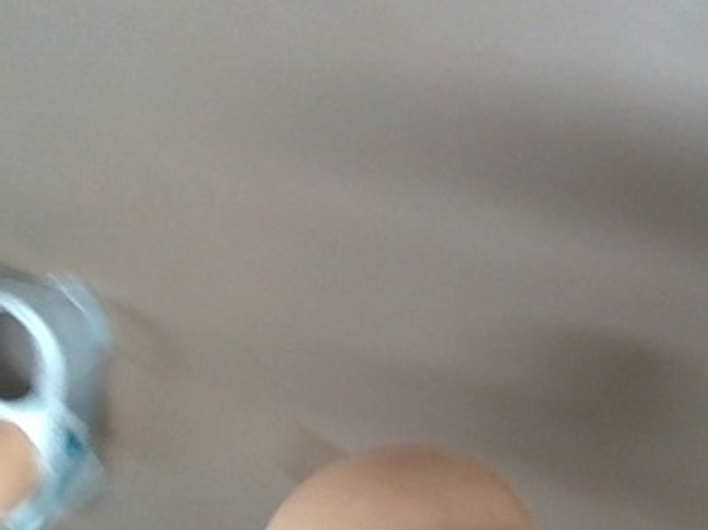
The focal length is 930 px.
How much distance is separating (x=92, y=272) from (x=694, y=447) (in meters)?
0.241

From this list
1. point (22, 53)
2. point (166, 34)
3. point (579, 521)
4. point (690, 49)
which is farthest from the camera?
point (22, 53)

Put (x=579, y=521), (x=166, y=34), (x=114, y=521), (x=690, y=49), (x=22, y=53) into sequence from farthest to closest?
1. (x=114, y=521)
2. (x=22, y=53)
3. (x=166, y=34)
4. (x=579, y=521)
5. (x=690, y=49)

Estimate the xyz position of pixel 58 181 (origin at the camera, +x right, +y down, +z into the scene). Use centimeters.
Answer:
(-11.5, -3.3, 38.3)

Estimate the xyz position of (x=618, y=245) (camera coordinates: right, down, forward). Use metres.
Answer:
(0.088, -0.006, 0.300)

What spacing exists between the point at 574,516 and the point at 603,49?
163 mm

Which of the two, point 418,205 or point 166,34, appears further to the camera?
point 166,34

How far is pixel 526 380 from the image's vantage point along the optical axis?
322 mm

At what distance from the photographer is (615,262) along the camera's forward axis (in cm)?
30.1

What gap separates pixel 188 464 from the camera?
0.387 meters

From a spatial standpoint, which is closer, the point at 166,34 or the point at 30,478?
the point at 166,34

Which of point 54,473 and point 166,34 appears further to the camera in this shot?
point 54,473

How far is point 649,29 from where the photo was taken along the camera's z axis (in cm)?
28.3

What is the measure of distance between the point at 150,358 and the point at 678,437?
0.681 feet

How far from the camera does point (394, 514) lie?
138 millimetres

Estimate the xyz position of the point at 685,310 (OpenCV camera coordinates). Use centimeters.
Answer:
(10.9, 1.5, 29.5)

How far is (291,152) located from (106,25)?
0.087 meters

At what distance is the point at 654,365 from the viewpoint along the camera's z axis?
30.3 cm

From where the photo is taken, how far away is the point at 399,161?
325mm

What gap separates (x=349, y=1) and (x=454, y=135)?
0.191 feet

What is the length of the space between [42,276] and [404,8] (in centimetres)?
18.9

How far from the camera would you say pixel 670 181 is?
28.9cm

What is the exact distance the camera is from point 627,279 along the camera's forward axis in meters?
0.301
